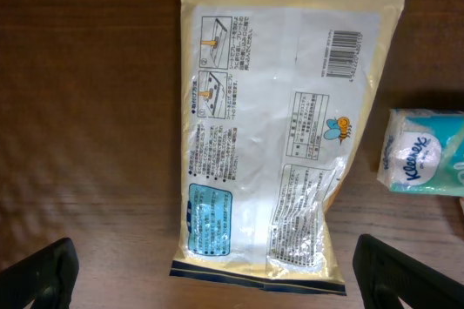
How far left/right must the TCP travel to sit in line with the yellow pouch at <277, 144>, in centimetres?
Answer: right: 3.9
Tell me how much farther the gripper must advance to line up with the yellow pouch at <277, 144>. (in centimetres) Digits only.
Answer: 9.5
